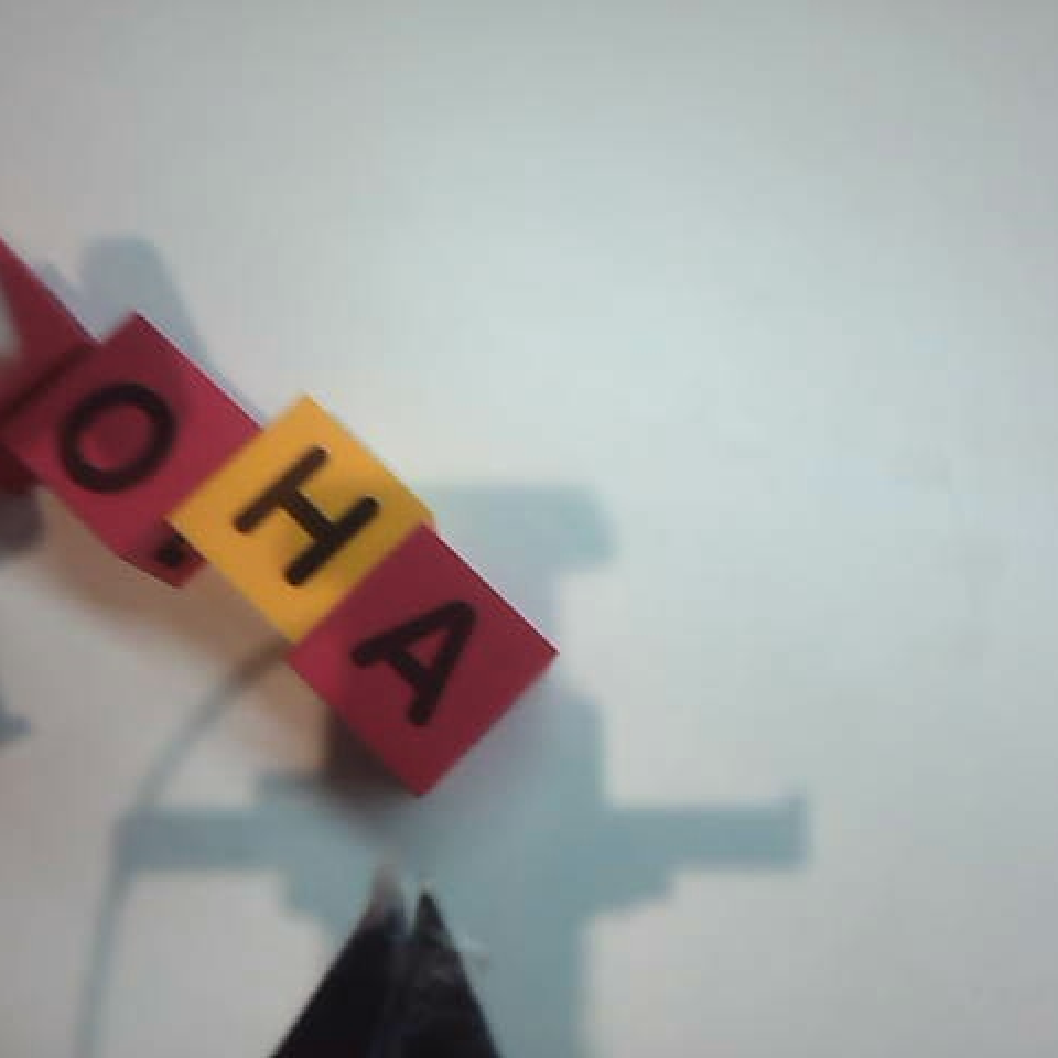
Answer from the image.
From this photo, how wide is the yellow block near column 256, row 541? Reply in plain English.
4.9 cm or so.

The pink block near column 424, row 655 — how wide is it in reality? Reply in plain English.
That'd be about 5.0 cm.

